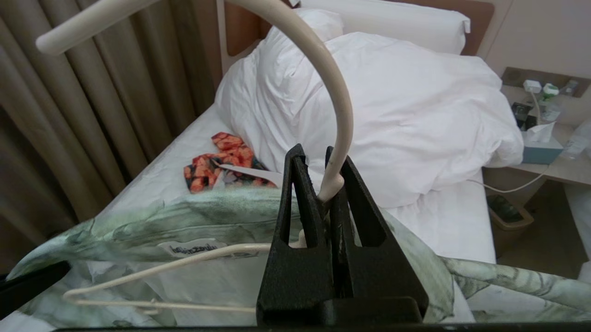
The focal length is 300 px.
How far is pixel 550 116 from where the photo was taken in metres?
1.381

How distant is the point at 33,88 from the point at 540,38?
2.200 meters

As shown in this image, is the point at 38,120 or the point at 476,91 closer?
the point at 476,91

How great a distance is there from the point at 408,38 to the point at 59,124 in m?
1.607

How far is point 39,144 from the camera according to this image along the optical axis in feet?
4.334

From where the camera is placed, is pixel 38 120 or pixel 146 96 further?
pixel 146 96

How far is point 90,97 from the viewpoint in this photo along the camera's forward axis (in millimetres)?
1464

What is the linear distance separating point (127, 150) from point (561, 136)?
218.1cm

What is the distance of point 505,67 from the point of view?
4.586 feet

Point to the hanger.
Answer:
[339,92]

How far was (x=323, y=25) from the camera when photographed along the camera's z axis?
1.043 meters

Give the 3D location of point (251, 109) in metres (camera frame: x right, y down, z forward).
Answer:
(-0.164, -0.211, 1.087)

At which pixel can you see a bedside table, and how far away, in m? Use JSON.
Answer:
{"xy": [570, 168], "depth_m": 1.218}

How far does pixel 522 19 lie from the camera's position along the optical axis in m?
1.281

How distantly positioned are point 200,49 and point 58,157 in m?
1.049

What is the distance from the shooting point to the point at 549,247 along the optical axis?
1.445m

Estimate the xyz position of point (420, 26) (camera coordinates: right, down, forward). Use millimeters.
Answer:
(515, -579, 1220)

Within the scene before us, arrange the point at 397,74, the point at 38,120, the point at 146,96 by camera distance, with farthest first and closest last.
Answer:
the point at 146,96 → the point at 38,120 → the point at 397,74

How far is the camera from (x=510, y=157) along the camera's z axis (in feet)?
3.321
